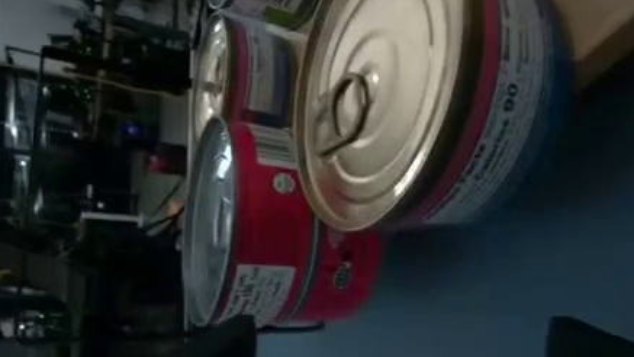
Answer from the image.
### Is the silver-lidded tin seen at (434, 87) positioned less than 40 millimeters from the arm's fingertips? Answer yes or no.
No

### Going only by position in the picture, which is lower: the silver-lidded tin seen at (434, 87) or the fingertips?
The fingertips

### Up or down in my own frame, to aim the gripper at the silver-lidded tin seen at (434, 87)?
Up

